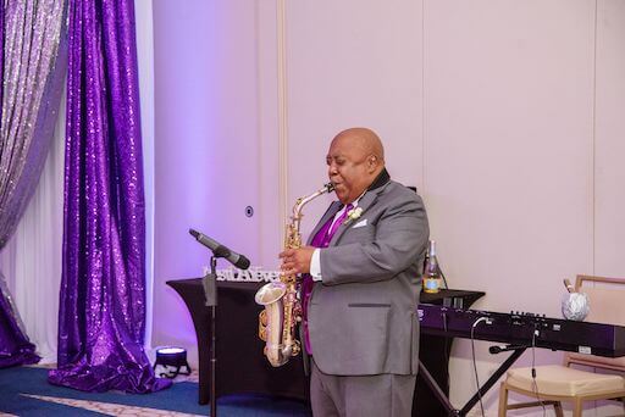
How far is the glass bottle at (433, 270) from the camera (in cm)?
441.4
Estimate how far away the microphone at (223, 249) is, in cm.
296.5
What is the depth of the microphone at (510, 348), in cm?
299.2
